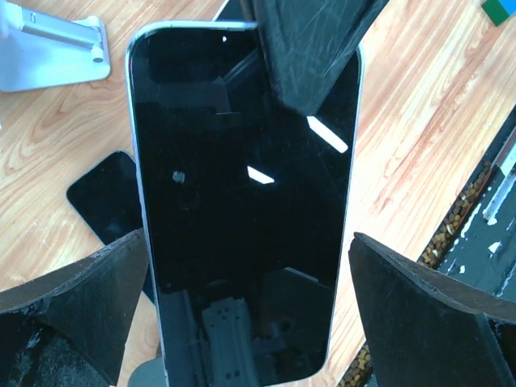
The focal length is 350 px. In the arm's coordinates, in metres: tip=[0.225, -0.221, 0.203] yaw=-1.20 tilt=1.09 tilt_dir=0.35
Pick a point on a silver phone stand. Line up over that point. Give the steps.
Silver phone stand: at (44, 51)
Spot straight below the gripper: (248, 237)
Error right in the picture ~ -0.198 m
Error up in the picture ~ 0.195 m
Picture right, in the arm's axes = (cos(yaw), sin(yaw)) = (cos(-1.20), sin(-1.20)) = (0.362, -0.932)
Picture up, in the arm's axes = (-sin(yaw), cos(yaw)) = (0.932, 0.362)
Move = error right * picture right + error up * picture up = -0.198 * (0.362, -0.932) + 0.195 * (0.932, 0.362) = (0.110, 0.255) m
Goal = tip + move = (0.225, -0.221) + (0.110, 0.255) = (0.335, 0.034) m
Length of the move = sqrt(0.110**2 + 0.255**2) = 0.278 m
Lined up before moving (within 0.02 m)? 0.278 >= 0.02, so no
